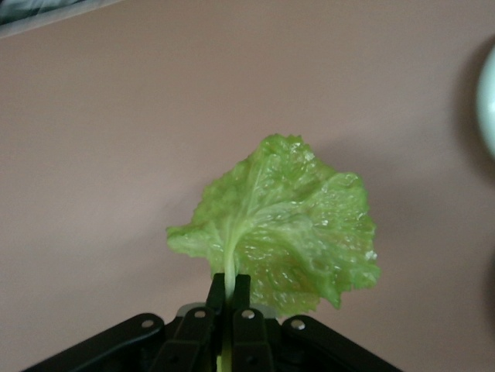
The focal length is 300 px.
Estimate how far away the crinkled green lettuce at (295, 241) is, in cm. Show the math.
Real size ≈ 9.8 cm
Edges: (223, 174), (348, 290)
Apparent size = √((348 − 223)² + (290 − 174)²) = 171 px
Depth = focal length × real size ÷ apparent size = 300 × 9.8 ÷ 171 = 17.2 cm
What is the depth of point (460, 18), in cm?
33.1
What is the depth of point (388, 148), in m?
0.335
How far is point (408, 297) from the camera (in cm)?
33.8
